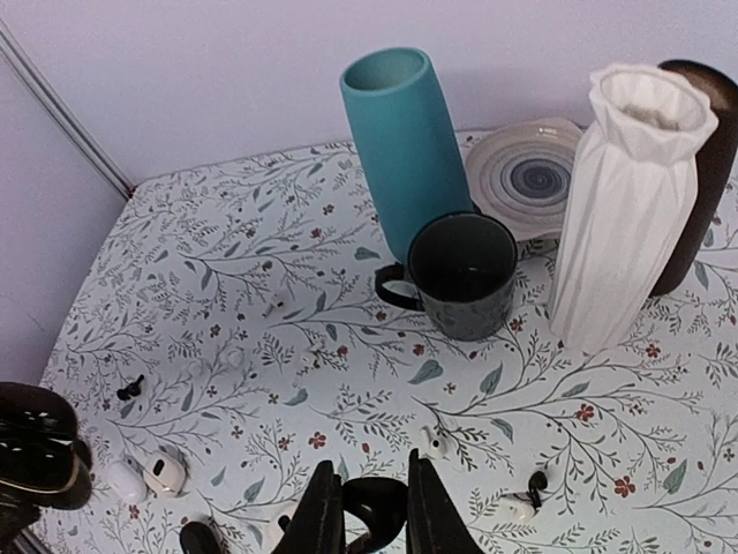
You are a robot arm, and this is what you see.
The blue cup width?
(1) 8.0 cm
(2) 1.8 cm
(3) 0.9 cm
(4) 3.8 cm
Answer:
1
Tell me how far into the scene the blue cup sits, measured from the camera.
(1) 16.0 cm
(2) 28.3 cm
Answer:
2
